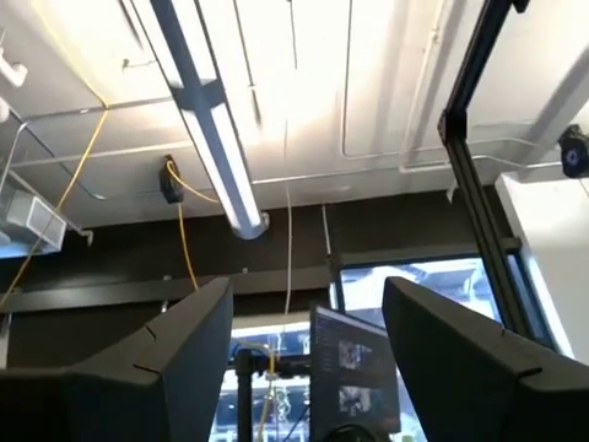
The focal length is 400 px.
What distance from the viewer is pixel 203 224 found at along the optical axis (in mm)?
3406

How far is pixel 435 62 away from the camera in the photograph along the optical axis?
7.701ft

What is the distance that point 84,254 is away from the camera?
3254mm

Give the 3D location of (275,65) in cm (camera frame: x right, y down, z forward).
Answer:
(-11.3, -88.6, 227.0)

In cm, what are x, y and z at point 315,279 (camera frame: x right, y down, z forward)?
(16.3, 46.6, 319.5)

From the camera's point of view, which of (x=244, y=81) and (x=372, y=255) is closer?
(x=244, y=81)

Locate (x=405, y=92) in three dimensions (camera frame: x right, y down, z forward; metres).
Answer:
(0.684, -0.798, 2.537)

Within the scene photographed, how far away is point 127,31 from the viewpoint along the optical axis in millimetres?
1955

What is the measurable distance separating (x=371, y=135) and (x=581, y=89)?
128.6 centimetres

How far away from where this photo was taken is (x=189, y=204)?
3280mm

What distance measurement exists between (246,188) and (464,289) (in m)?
2.08

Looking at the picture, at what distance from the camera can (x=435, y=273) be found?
3.31 meters

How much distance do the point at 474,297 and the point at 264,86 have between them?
7.488 feet

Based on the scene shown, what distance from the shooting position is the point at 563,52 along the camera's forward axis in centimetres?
242.3

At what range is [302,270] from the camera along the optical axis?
3.22 m

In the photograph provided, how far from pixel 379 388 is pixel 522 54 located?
2.14 m

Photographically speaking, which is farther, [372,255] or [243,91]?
[372,255]

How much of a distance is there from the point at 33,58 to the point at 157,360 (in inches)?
100.78

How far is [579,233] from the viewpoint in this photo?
127.30 inches

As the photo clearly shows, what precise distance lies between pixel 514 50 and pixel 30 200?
3.25 metres

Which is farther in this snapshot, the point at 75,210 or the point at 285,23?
the point at 75,210
